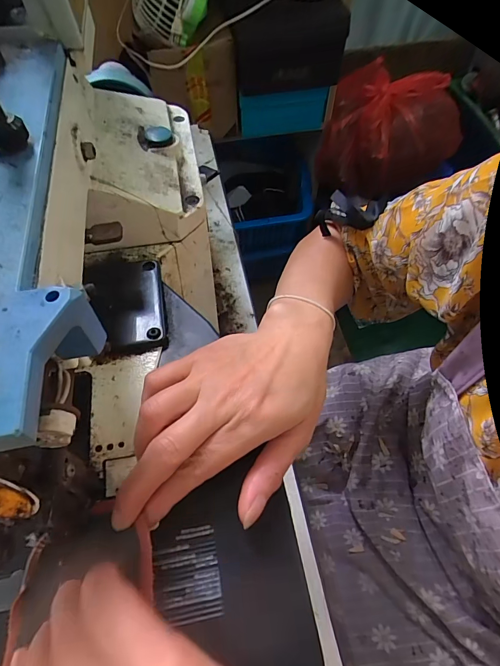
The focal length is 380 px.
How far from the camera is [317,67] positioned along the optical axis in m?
0.883

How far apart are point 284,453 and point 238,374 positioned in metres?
0.051

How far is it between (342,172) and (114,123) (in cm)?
83.2

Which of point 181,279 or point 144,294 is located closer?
point 144,294

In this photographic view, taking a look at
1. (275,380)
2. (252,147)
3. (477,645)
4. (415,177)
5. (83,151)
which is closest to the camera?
(275,380)

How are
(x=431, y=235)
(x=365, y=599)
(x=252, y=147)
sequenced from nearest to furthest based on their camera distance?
(x=431, y=235) < (x=365, y=599) < (x=252, y=147)

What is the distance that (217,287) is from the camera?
1.750 feet

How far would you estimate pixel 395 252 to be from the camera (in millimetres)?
326

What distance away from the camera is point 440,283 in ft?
0.973

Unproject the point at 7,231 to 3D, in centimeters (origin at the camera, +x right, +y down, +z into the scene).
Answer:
(-10.3, -4.3, 16.1)

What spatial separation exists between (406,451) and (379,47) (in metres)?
1.346

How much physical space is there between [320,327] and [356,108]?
0.955 m

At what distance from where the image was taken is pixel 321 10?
33.28 inches

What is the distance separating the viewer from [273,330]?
0.252m

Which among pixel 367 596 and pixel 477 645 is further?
pixel 367 596

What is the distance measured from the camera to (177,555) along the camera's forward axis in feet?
0.648

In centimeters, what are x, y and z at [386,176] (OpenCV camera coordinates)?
(37.9, -43.7, 105.2)

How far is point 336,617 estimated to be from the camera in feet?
1.507

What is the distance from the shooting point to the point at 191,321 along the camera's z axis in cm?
28.0

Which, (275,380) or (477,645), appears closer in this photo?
(275,380)

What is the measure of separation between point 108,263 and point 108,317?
54mm

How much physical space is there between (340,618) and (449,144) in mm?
1125

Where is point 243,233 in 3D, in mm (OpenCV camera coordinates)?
(-21, -300, 1141)
